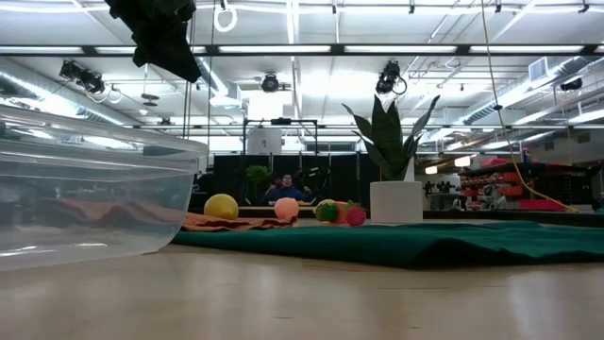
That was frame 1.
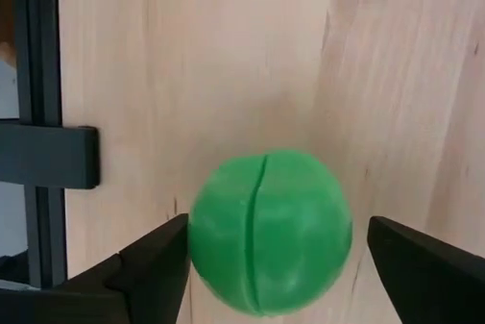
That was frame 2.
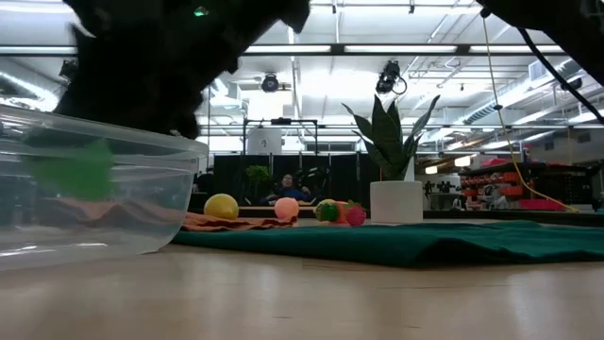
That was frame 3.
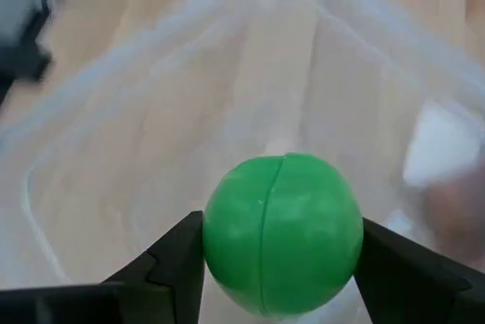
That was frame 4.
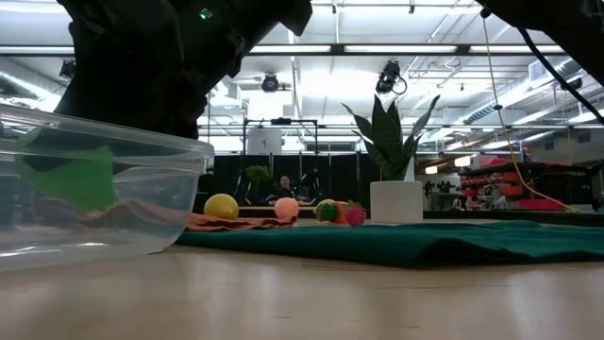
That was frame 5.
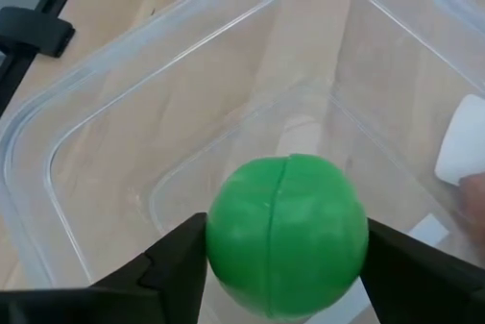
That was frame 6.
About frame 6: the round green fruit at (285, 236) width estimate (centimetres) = 5
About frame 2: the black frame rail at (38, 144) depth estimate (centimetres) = 12
